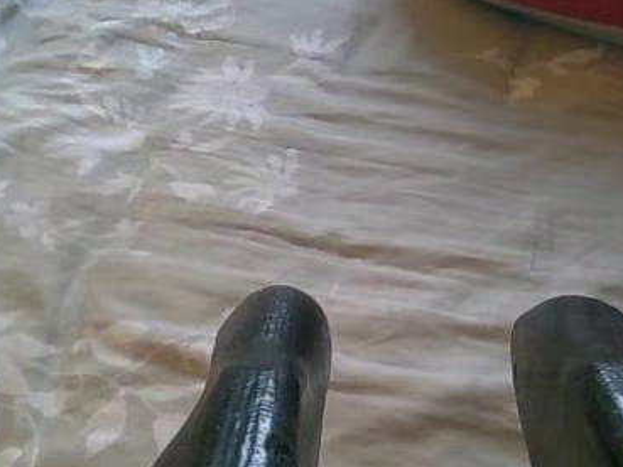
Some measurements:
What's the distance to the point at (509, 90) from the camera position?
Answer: It's 61.0 cm away.
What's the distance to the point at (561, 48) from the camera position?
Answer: It's 65.8 cm away.
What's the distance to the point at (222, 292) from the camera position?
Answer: It's 43.8 cm away.
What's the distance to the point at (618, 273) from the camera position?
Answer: It's 47.0 cm away.
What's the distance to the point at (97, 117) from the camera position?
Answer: It's 54.2 cm away.
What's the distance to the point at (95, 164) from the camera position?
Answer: It's 50.8 cm away.
